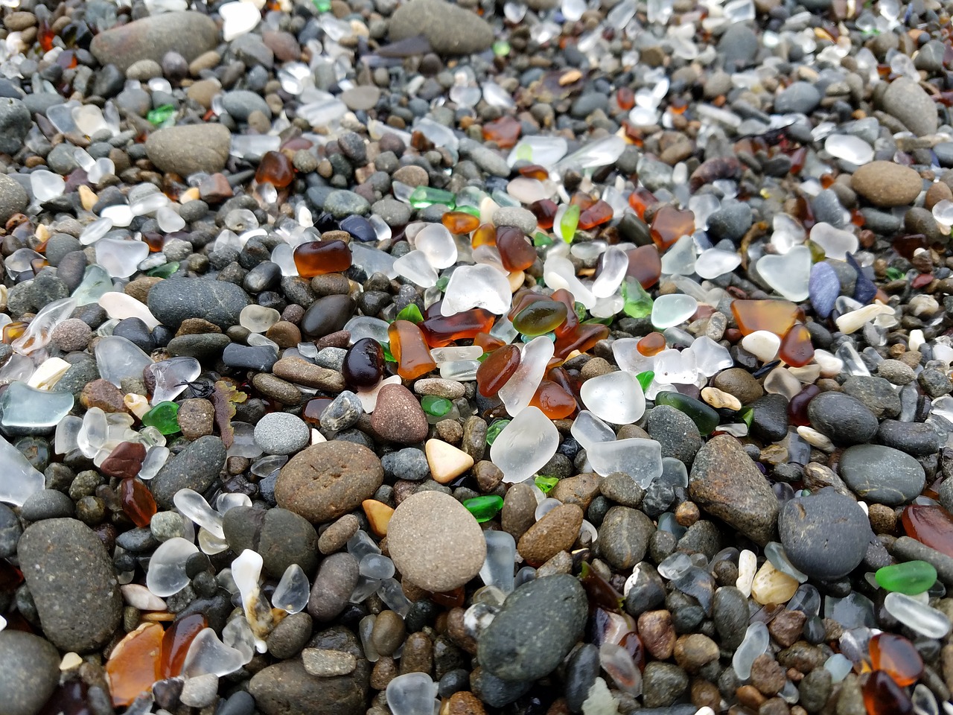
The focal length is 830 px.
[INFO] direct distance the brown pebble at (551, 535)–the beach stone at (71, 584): 0.104 meters.
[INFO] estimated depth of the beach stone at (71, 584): 0.178 meters.
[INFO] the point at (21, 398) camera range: 0.202 meters.
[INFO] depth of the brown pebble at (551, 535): 0.186 meters.
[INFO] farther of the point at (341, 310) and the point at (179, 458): The point at (341, 310).
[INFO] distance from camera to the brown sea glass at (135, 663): 0.176 meters.
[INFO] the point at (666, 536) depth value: 0.187 meters.
